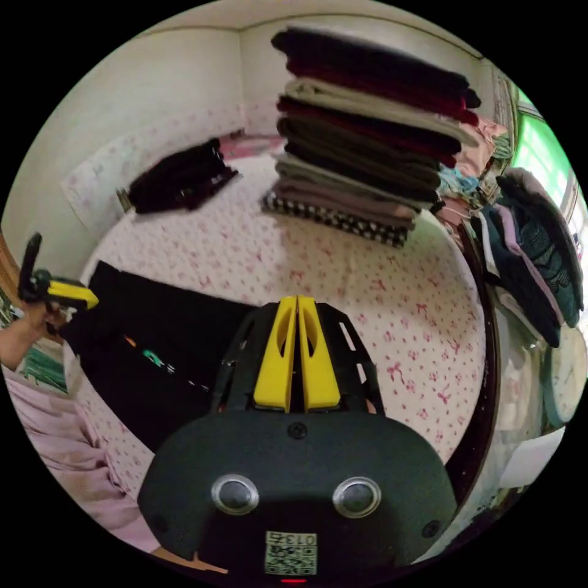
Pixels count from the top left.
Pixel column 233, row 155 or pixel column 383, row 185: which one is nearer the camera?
pixel column 383, row 185
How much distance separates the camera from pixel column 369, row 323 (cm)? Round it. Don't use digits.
twenty-six centimetres
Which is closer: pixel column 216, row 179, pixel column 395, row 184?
pixel column 395, row 184
